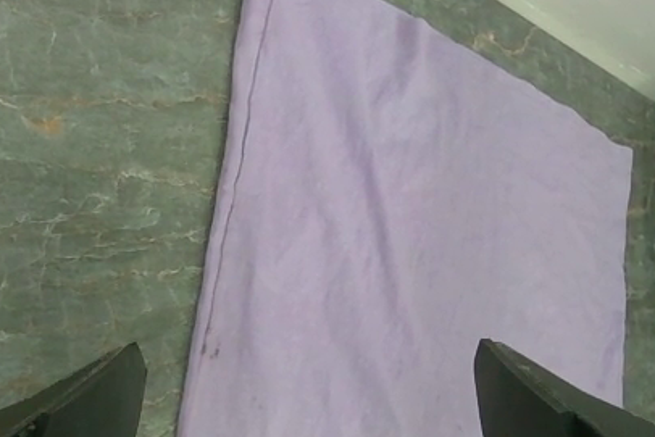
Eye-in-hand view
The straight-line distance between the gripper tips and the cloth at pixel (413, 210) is 378 millimeters.
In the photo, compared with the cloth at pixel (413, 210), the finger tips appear lower.
